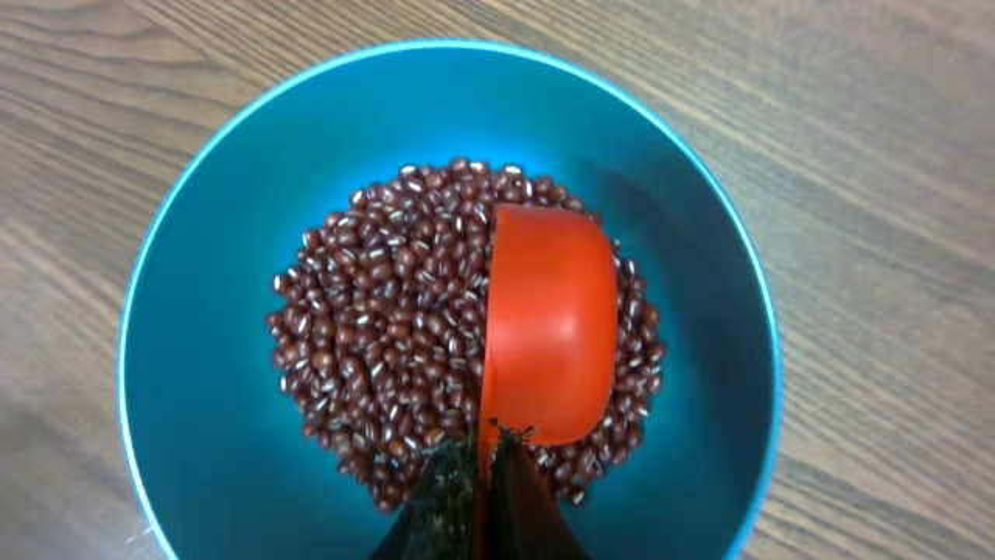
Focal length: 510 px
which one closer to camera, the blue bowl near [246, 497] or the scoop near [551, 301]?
The scoop

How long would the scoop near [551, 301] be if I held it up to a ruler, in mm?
55 mm

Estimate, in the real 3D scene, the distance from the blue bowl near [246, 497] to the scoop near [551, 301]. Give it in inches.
4.5 in

